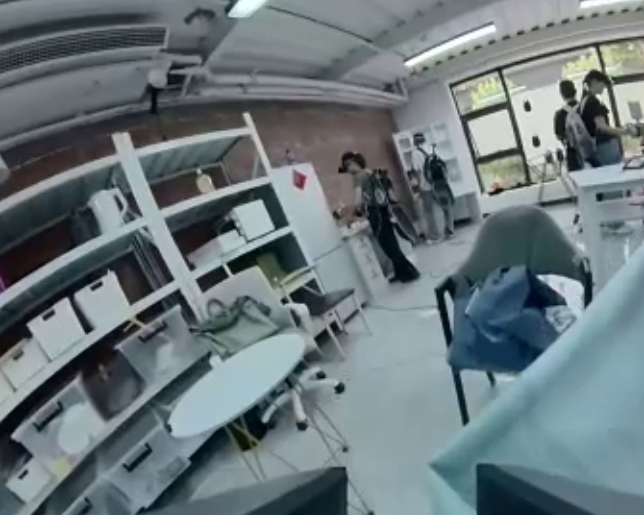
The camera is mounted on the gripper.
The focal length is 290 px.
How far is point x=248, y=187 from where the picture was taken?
Approximately 228 cm
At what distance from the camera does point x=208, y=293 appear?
Approximately 187 cm
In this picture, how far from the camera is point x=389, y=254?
Approximately 316 cm
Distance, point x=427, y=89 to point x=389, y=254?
Approximately 359 cm
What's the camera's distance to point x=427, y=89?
Approximately 483 cm
